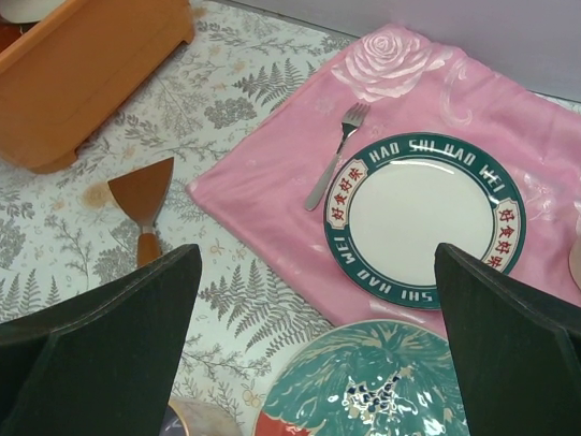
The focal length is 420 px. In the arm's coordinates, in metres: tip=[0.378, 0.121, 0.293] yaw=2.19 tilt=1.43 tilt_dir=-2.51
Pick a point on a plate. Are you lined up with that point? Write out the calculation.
Plate: at (419, 190)
Going straight down, the gripper lands at: (361, 377)
Error right in the picture ≈ 0.072 m
Error up in the picture ≈ 0.187 m
Picture right, in the arm's axes = (cos(yaw), sin(yaw)) = (cos(2.19), sin(2.19)) = (-0.580, 0.814)
Picture up, in the arm's axes = (-sin(yaw), cos(yaw)) = (-0.814, -0.580)
Move = error right × picture right + error up × picture up = 0.072 × (-0.580, 0.814) + 0.187 × (-0.814, -0.580) = (-0.194, -0.050) m
New position = tip + move = (0.378, 0.121) + (-0.194, -0.050) = (0.184, 0.071) m
Length of the move = √((-0.194)² + (-0.050)²) = 0.200 m
Lined up (within 0.02 m)? 0.200 ≥ 0.02, so no
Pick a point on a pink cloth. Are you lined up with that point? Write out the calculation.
Pink cloth: at (567, 162)
Going straight down, the gripper lands at: (361, 377)
Error right in the picture ≈ 0.229 m
Error up in the picture ≈ 0.205 m
Picture right, in the arm's axes = (cos(yaw), sin(yaw)) = (cos(2.19), sin(2.19)) = (-0.580, 0.814)
Picture up, in the arm's axes = (-sin(yaw), cos(yaw)) = (-0.814, -0.580)
Move = error right × picture right + error up × picture up = 0.229 × (-0.580, 0.814) + 0.205 × (-0.814, -0.580) = (-0.300, 0.068) m
New position = tip + move = (0.378, 0.121) + (-0.300, 0.068) = (0.078, 0.189) m
Length of the move = √((-0.300)² + 0.068²) = 0.308 m
Lined up (within 0.02 m)? 0.308 ≥ 0.02, so no
